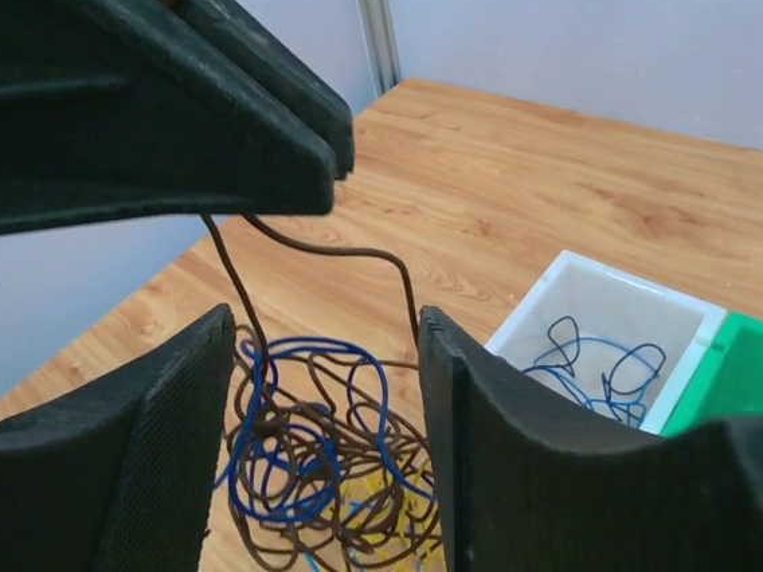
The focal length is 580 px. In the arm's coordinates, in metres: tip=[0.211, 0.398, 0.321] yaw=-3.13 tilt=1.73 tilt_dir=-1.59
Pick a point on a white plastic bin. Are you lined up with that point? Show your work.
White plastic bin: pixel (626, 310)
Going straight down, the gripper lands at: (327, 322)
Error right in the picture ≈ 0.167 m
Error up in the picture ≈ 0.203 m
Picture right, in the arm's axes = (cos(yaw), sin(yaw)) = (cos(-3.13), sin(-3.13)) = (-1.000, -0.012)
Picture up, in the arm's axes = (-sin(yaw), cos(yaw)) = (0.012, -1.000)
Move = error right × picture right + error up × picture up = 0.167 × (-1.000, -0.012) + 0.203 × (0.012, -1.000) = (-0.165, -0.205) m
Target = tip + move = (0.211, 0.398) + (-0.165, -0.205) = (0.046, 0.193) m
Distance to move = √((-0.165)² + (-0.205)²) = 0.263 m
Lined up (within 0.02 m)? 0.263 ≥ 0.02, so no
